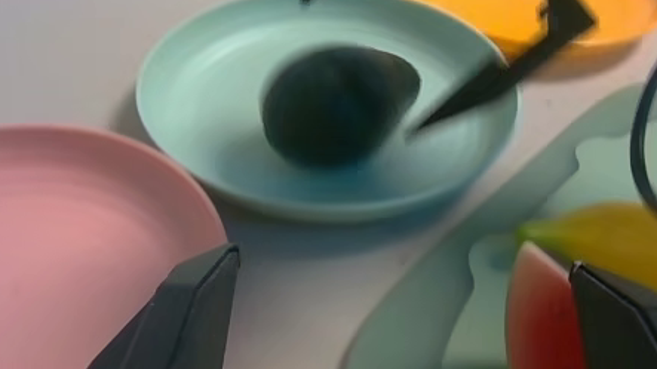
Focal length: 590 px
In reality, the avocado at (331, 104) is 6.4 centimetres wide.
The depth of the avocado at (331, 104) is 24.6 centimetres.
